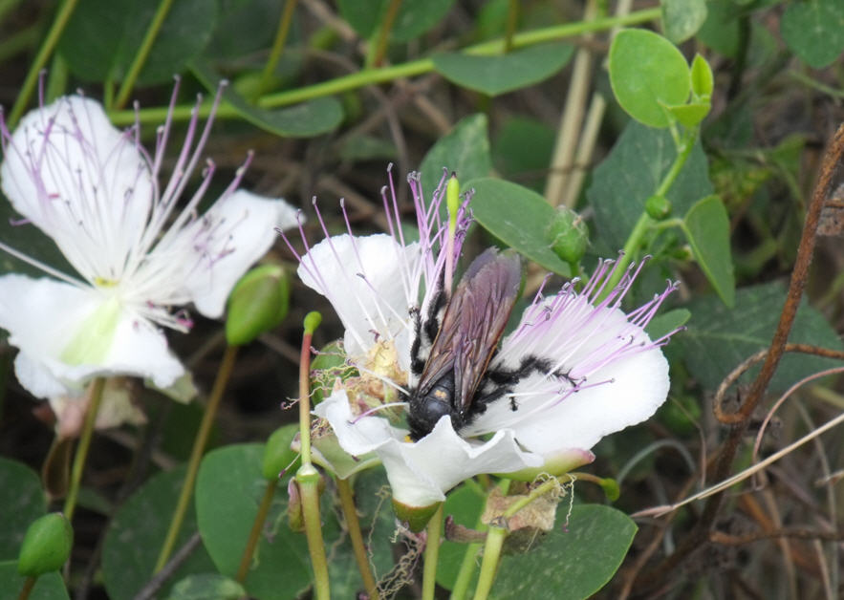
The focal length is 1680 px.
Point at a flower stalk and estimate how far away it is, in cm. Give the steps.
Location: (197, 455)
Edges: (157, 571), (233, 346)
Apparent size = sqrt((233 - 157)**2 + (571 - 346)**2) = 237 px
Real size ~ 4.1 cm
Distance from the camera = focal length * real size / apparent size = 1680 * 4.1 / 237 = 29.1 cm
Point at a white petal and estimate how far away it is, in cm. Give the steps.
Location: (423, 456)
Edges: (316, 412), (538, 465)
Apparent size = sqrt((538 - 316)**2 + (465 - 412)**2) = 228 px
Real size ~ 2.9 cm
Distance from the camera = focal length * real size / apparent size = 1680 * 2.9 / 228 = 21.4 cm
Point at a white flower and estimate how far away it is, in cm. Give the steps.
Location: (531, 408)
Edges: (302, 279), (652, 411)
Apparent size = sqrt((652 - 302)**2 + (411 - 279)**2) = 374 px
Real size ~ 5.2 cm
Distance from the camera = focal length * real size / apparent size = 1680 * 5.2 / 374 = 23.4 cm
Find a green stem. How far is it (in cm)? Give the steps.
Location: (384, 73)
Edges: (113, 122), (656, 15)
Apparent size = sqrt((656 - 113)**2 + (122 - 15)**2) = 553 px
Real size ~ 11.1 cm
Distance from the camera = focal length * real size / apparent size = 1680 * 11.1 / 553 = 33.7 cm
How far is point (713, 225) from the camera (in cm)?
26.4
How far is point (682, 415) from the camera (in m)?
0.302
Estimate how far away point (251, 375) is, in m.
0.399
